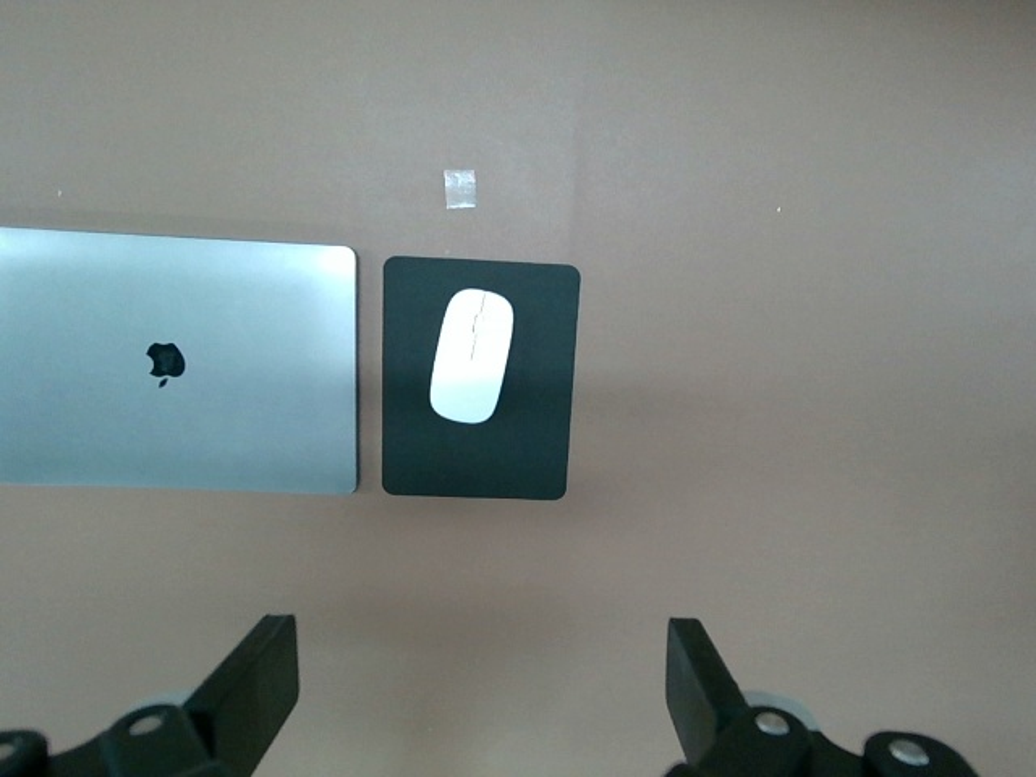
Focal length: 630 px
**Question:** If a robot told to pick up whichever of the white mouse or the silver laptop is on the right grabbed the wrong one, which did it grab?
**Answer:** the silver laptop

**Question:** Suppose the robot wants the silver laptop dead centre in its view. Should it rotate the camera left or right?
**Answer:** left

